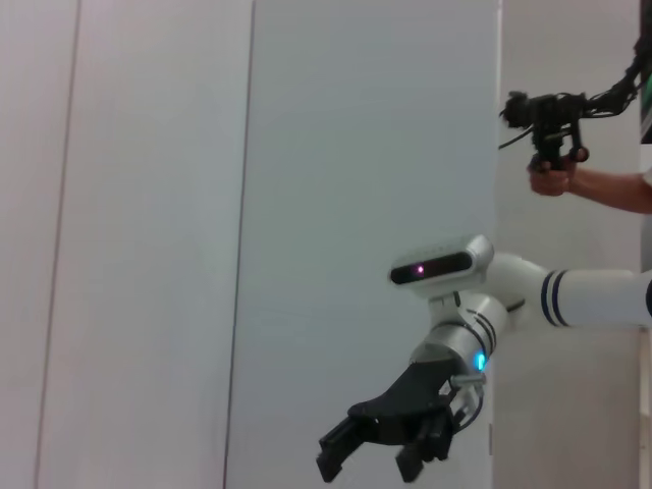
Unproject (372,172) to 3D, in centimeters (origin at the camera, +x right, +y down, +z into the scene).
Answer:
(8.2, -11.7, 95.8)

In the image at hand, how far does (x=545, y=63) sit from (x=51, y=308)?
71.56 inches

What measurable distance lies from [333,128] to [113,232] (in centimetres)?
41.8

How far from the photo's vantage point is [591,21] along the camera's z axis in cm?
196.6

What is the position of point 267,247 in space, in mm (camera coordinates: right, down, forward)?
(-83, -2, 990)

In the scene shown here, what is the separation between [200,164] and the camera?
888 mm

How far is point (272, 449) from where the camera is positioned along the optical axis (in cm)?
93.9

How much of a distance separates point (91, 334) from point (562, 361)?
1.400 meters

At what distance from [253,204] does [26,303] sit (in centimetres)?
47.3

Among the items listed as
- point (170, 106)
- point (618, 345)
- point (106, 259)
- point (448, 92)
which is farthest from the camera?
point (618, 345)

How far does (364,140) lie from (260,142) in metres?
0.175

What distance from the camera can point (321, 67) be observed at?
1.008 metres

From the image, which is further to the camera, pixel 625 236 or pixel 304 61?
pixel 625 236

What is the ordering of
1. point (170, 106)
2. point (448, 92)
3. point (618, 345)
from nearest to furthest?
point (170, 106) < point (448, 92) < point (618, 345)

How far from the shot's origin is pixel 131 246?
73.5 cm

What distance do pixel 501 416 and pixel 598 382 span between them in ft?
0.893

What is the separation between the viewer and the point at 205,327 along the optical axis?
0.896 m

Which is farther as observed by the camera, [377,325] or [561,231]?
[561,231]

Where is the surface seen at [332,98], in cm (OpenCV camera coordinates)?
(2.1, -24.0, 99.5)

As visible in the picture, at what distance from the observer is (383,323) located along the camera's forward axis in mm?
922

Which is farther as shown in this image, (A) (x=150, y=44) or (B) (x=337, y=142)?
(B) (x=337, y=142)

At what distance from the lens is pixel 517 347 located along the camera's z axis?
1.732 metres

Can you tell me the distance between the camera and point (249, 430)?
0.953 metres
